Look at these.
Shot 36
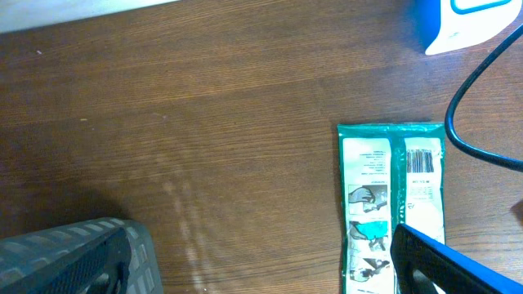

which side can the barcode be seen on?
right
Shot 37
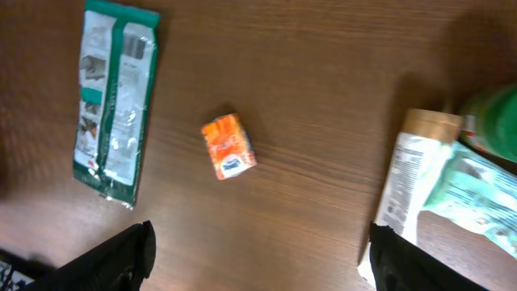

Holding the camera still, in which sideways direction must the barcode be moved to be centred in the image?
right
